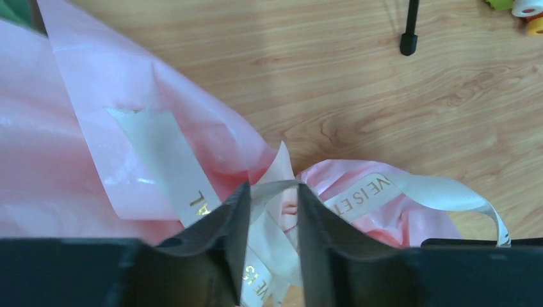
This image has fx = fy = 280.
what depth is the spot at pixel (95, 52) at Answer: 13.4 centimeters.
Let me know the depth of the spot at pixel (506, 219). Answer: 38.3 centimeters.
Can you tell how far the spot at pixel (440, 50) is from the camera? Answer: 31.0 centimeters.
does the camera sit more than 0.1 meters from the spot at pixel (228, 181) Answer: Yes.
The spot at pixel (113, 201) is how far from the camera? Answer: 14.6 centimeters.
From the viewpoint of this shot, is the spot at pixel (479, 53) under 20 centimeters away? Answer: No.
